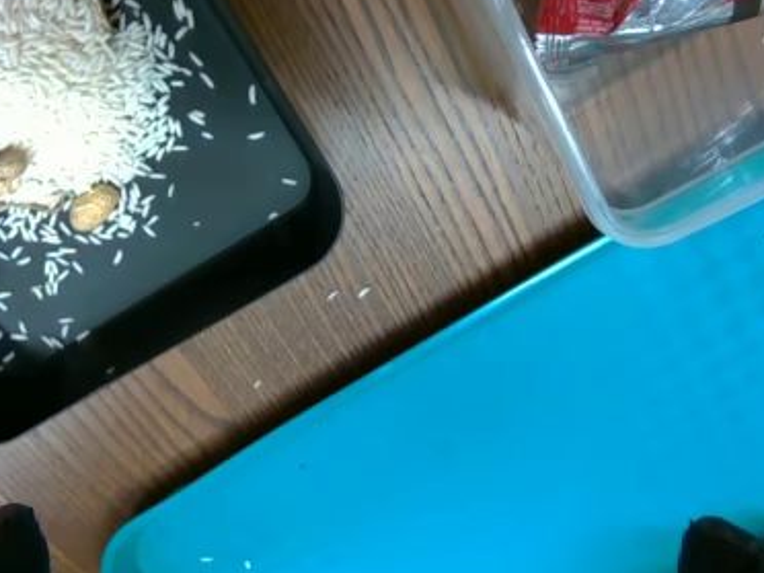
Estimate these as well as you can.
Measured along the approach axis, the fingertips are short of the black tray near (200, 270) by 18.9 centimetres.
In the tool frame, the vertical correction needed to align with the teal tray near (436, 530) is 19.9 centimetres down.
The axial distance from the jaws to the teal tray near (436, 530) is 20.2 centimetres.
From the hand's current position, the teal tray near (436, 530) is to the right.
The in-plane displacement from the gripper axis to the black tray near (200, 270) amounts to 6.9 centimetres left and 3.8 centimetres down.
